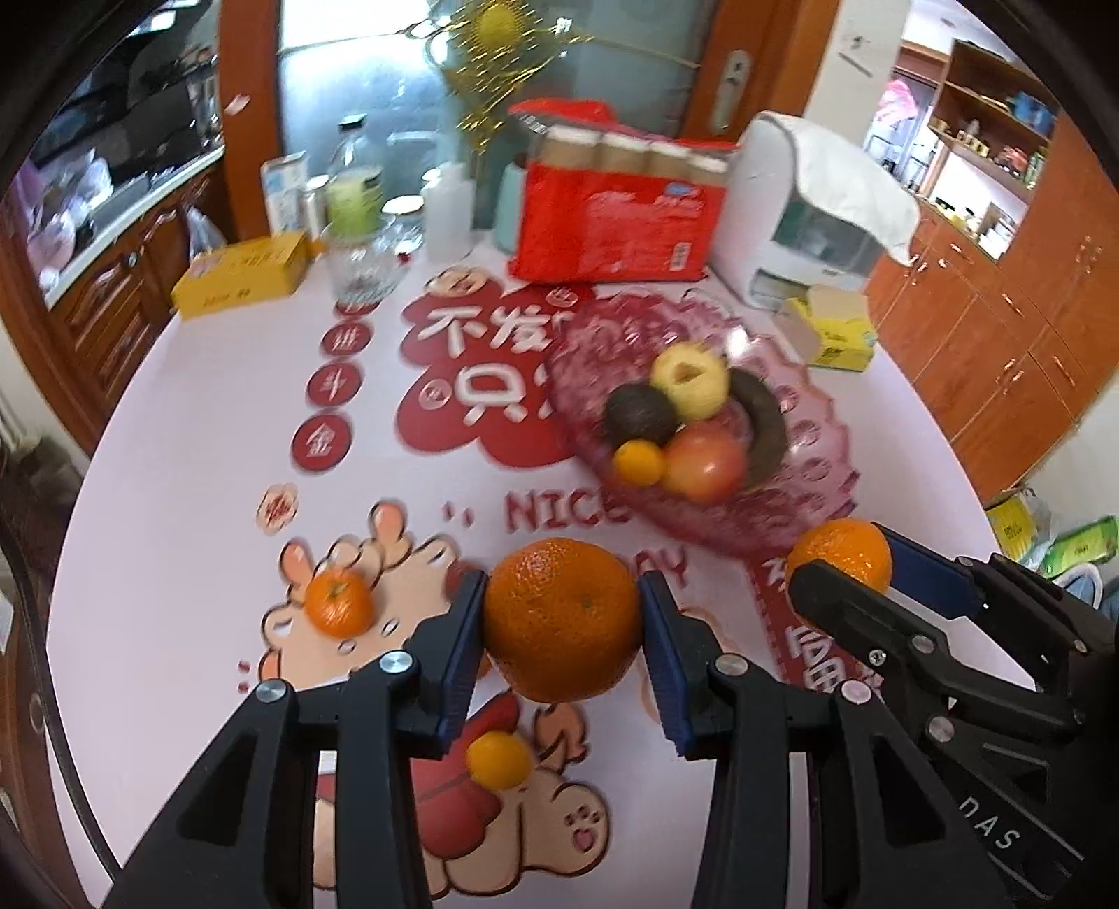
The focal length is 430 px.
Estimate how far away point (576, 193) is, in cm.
39.2
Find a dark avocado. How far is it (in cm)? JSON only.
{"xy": [638, 412], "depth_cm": 30.2}
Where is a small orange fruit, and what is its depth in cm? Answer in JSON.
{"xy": [561, 613], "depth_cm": 9.7}
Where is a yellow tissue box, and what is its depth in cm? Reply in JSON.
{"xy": [270, 266], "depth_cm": 38.3}
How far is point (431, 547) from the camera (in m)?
0.28
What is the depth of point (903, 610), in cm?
8.3
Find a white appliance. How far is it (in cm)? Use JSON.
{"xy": [810, 212], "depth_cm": 41.6}
